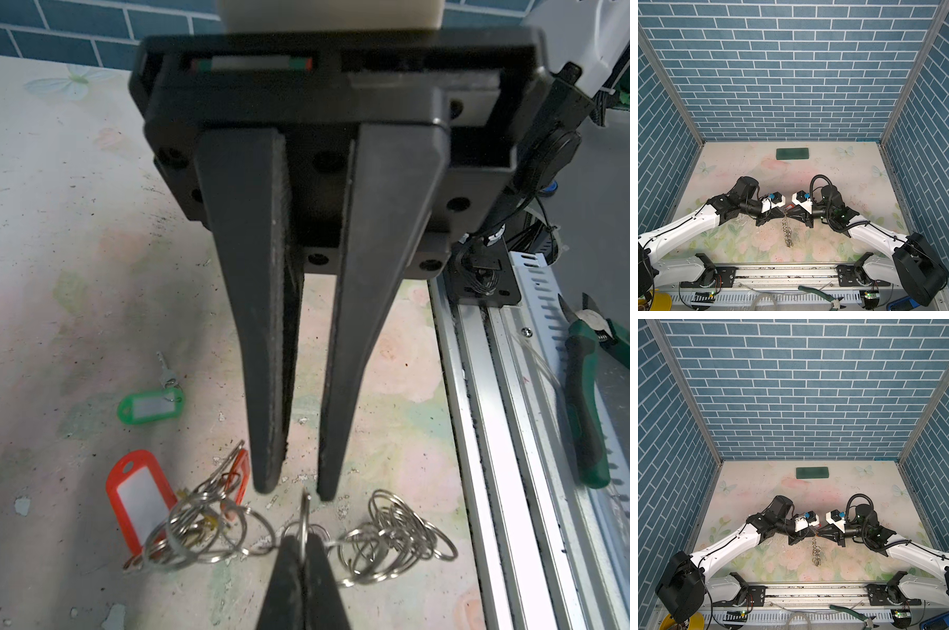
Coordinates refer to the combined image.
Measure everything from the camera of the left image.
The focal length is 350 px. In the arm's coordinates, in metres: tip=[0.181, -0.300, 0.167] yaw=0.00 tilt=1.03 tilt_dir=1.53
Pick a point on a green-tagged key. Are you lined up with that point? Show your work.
Green-tagged key: at (151, 407)
Spot straight below the gripper: (276, 571)
Gap right in the picture ~ -0.099 m
Gap up in the picture ~ 0.102 m
Picture right, in the arm's axes = (cos(yaw), sin(yaw)) = (cos(0.00), sin(0.00)) = (1.000, 0.000)
Picture up, in the arm's axes = (-sin(yaw), cos(yaw)) = (0.000, 1.000)
Move = gap right * picture right + gap up * picture up = -0.099 * (1.000, 0.000) + 0.102 * (0.000, 1.000) = (-0.099, 0.102) m
Goal = tip + move = (0.181, -0.300) + (-0.099, 0.102) = (0.082, -0.198) m
Length of the move = sqrt((-0.099)**2 + 0.102**2) = 0.142 m
Lined up (within 0.02 m)? 0.142 >= 0.02, so no
